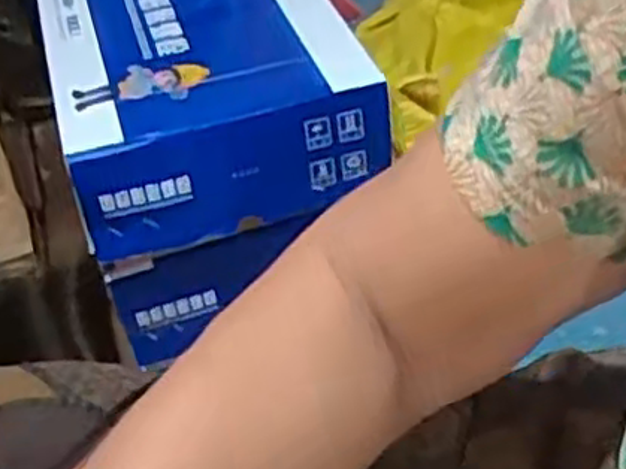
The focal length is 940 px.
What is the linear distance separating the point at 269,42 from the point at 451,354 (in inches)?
23.51

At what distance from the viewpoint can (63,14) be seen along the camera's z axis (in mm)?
1045

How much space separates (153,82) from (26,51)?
2.976ft

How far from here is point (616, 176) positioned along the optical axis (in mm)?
282

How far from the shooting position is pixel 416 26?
1.701m

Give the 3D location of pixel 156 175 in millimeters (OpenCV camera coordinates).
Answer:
(-136, -50, 823)

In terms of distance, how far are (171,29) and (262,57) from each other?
0.135 m

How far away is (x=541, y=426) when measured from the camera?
1.417 ft

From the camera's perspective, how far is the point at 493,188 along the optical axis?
304 mm

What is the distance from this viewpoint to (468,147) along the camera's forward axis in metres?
0.311

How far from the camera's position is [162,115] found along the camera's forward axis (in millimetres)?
847

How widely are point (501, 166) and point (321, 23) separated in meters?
0.824

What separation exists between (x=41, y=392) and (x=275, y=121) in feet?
1.497

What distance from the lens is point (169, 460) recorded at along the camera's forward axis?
33.0cm

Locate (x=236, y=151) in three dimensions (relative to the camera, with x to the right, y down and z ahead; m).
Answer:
(-0.066, -0.071, 0.832)

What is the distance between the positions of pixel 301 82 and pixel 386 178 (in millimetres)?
497

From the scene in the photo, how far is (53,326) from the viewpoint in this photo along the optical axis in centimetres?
129.8

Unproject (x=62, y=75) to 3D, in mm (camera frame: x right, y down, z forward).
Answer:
(-232, -145, 891)
